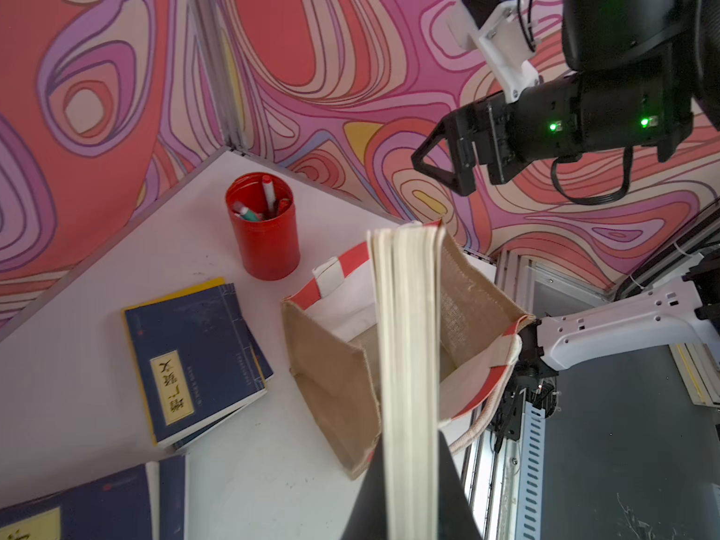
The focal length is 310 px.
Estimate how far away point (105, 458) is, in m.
0.410
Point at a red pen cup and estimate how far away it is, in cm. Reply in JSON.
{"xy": [265, 239], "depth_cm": 51.9}
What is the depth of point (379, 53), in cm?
55.6
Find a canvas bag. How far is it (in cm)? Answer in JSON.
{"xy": [331, 311], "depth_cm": 40.4}
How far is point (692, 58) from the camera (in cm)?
19.8
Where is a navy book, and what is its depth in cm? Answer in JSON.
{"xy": [203, 369], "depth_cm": 44.2}
